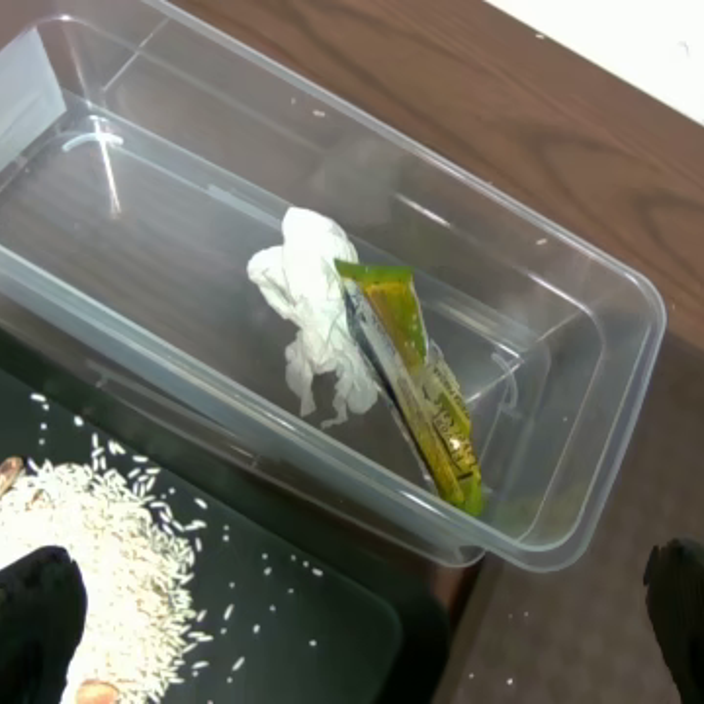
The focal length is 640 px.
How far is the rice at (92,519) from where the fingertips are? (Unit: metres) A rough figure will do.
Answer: approx 0.23 metres
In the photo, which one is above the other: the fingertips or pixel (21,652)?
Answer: In the photo, the fingertips are above pixel (21,652).
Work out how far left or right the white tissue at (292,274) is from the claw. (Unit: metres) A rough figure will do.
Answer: 0.03 metres to the left, more or less.
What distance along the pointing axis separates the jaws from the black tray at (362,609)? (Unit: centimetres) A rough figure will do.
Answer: I'd say 14 centimetres.
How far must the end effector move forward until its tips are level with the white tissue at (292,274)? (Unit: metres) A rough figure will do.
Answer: 0.23 metres along the approach axis.
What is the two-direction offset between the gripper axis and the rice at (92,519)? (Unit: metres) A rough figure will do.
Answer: You'd move 0.12 metres to the left and 0.12 metres down.
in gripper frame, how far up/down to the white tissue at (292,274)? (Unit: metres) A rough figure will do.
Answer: It's 0.03 metres down in the gripper's frame.
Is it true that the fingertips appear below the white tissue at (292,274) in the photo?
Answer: Yes.
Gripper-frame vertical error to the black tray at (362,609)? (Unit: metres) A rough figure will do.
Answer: The gripper should go 0.17 metres down.
